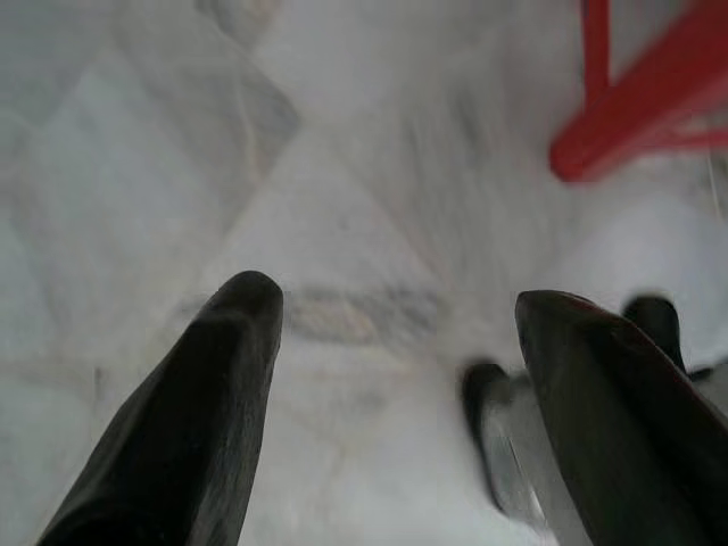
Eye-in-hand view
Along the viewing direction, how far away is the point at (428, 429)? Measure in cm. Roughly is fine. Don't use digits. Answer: sixty-two centimetres
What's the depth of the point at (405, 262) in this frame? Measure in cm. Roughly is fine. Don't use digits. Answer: sixty-three centimetres
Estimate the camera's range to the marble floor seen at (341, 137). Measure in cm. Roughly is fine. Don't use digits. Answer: sixty-four centimetres
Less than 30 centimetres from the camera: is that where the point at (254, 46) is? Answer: nope
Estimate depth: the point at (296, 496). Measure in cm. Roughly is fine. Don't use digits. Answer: sixty-four centimetres
